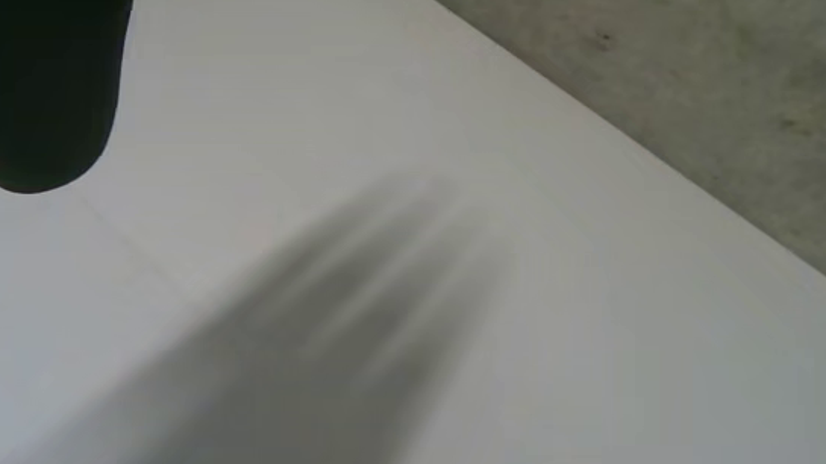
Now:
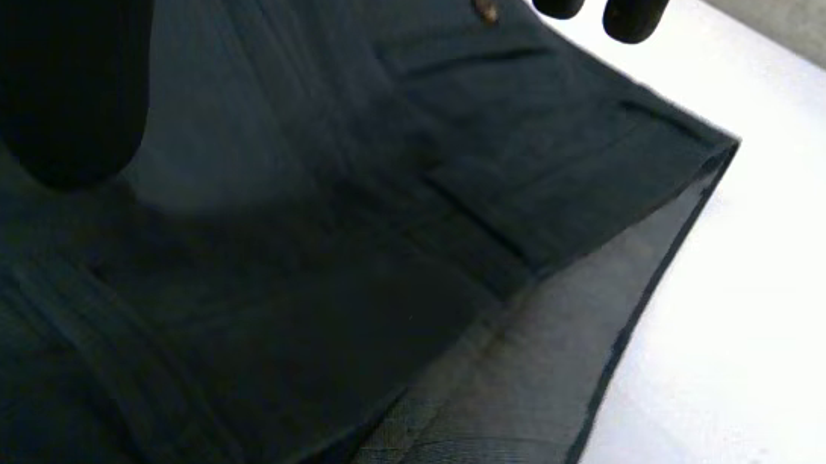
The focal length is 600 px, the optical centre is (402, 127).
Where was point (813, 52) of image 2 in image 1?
[549, 70]
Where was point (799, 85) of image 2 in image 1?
[530, 101]
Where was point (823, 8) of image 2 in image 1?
[556, 34]
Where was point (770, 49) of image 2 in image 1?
[515, 67]
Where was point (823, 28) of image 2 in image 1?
[556, 50]
